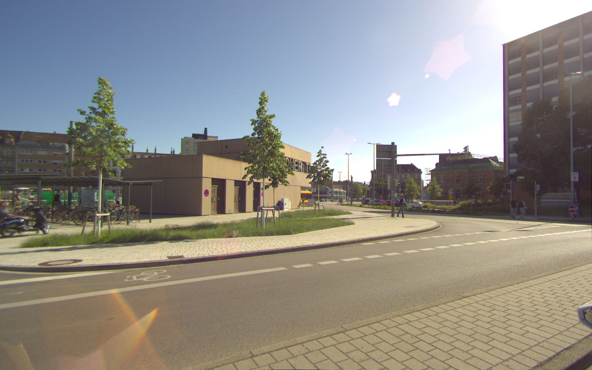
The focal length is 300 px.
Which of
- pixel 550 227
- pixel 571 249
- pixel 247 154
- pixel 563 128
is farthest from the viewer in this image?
pixel 563 128

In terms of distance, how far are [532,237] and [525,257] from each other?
4.64m

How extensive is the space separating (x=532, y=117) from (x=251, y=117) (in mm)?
47406

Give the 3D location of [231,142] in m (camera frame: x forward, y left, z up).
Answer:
(33.19, 7.36, 4.73)

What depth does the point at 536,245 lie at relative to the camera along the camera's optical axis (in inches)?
346

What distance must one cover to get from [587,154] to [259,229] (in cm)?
4622

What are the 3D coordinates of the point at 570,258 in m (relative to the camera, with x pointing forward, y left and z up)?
(6.85, -6.15, -1.55)

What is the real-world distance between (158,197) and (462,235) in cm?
2224

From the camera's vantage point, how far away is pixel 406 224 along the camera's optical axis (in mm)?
15193

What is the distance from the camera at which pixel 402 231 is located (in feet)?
41.0

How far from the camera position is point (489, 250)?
797 centimetres

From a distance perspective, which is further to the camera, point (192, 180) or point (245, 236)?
point (192, 180)

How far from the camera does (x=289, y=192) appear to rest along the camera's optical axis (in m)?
37.3

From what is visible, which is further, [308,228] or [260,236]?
[308,228]

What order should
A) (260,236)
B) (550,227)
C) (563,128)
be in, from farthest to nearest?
1. (563,128)
2. (550,227)
3. (260,236)

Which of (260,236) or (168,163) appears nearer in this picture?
(260,236)

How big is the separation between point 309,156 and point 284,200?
1050cm

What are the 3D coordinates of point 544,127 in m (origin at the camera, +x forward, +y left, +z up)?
(42.60, -34.59, 8.06)

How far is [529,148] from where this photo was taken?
44.6 m

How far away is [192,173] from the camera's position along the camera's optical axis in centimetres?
2349

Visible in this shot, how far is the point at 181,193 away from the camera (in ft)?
78.4

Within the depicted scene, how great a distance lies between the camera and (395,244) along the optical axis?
30.1 feet

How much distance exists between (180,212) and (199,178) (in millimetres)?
3219
